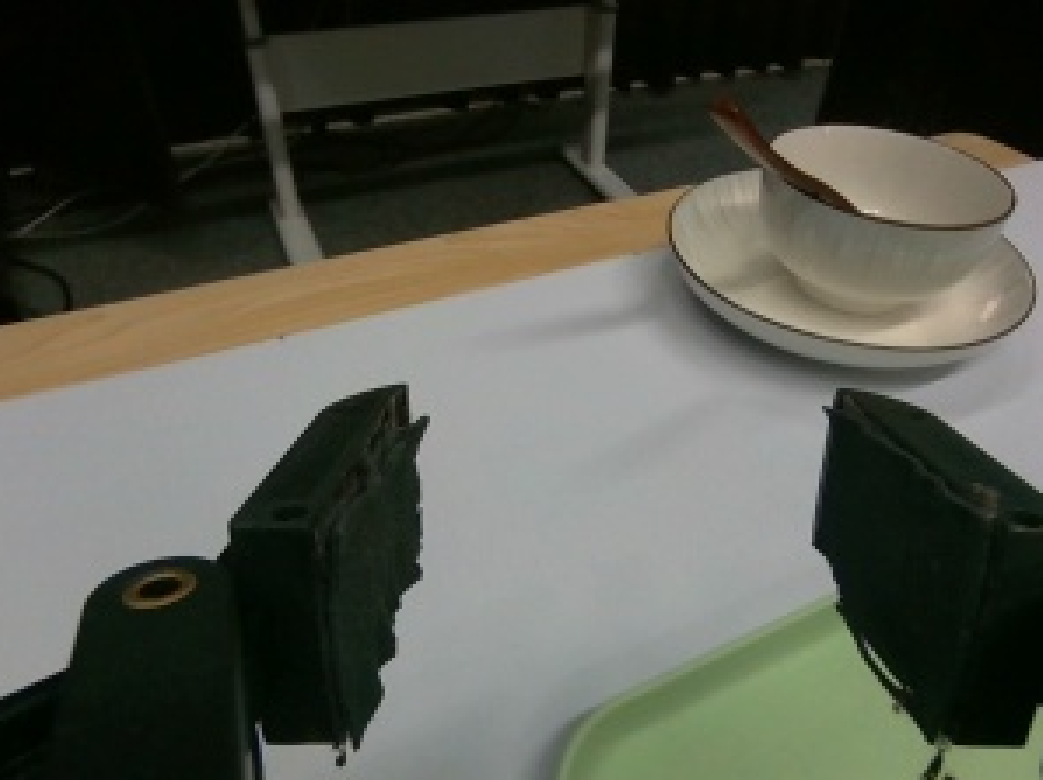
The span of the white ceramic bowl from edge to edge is 10.2 cm.
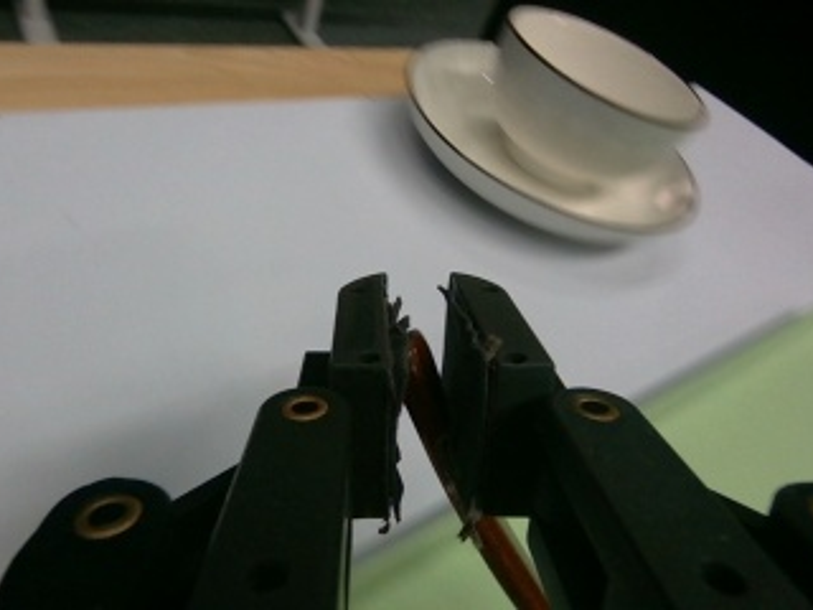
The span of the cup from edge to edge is 9.9 cm.
